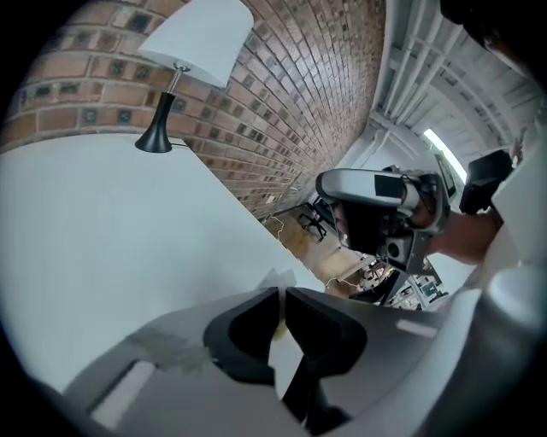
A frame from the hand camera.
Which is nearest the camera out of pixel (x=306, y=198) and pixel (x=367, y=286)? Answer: pixel (x=367, y=286)
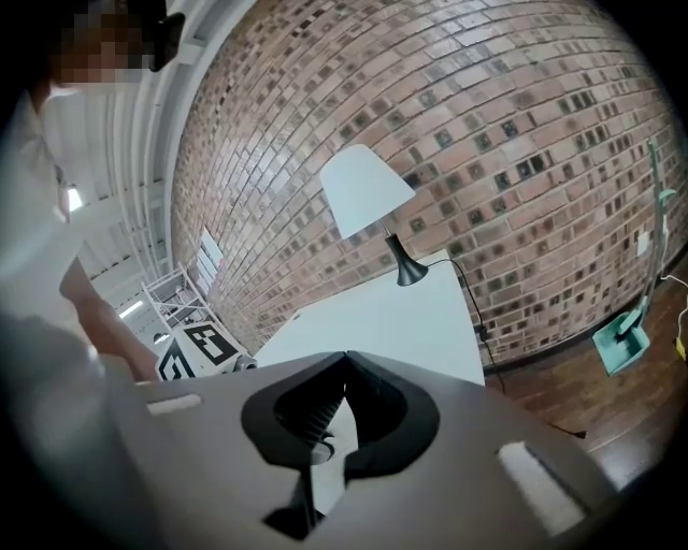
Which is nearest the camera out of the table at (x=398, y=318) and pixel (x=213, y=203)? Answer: the table at (x=398, y=318)
